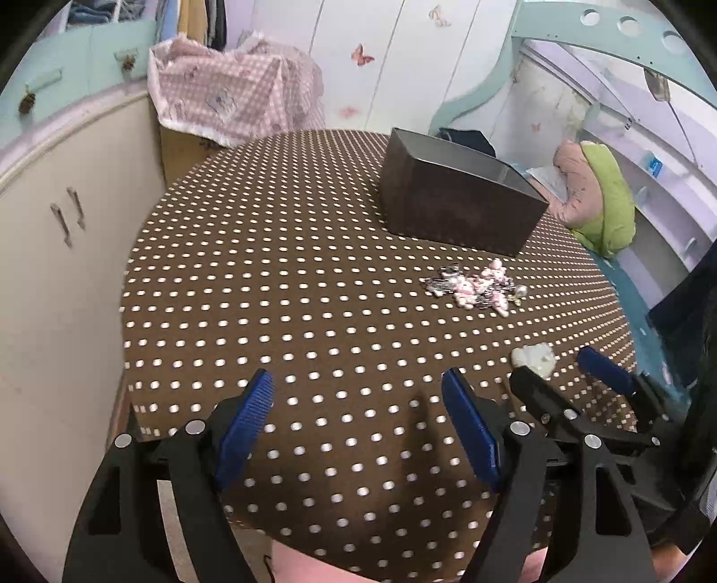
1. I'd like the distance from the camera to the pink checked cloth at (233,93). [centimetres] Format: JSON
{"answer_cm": 58.5}
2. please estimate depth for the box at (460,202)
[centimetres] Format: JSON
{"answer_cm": 20.1}
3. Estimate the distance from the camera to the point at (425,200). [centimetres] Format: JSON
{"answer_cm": 20.0}
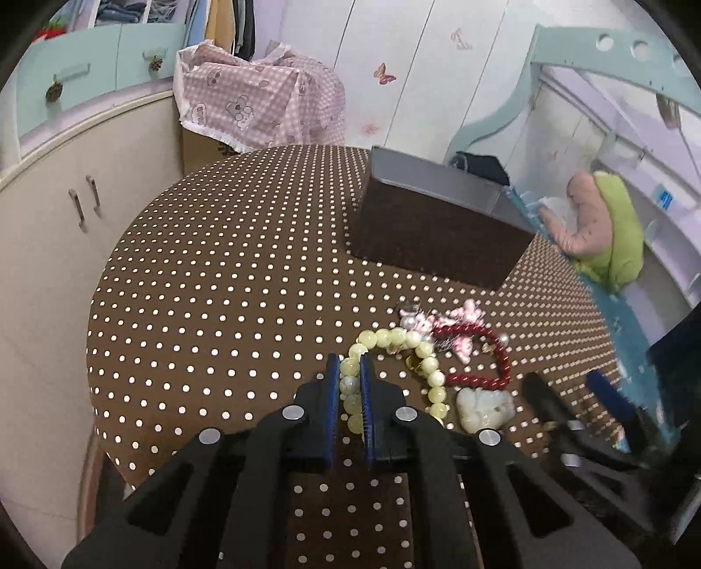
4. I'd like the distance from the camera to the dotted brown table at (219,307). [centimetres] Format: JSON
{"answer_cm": 15.5}
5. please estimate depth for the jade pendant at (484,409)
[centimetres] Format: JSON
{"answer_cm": 13.7}
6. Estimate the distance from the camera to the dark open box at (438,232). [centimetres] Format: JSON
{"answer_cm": 19.1}
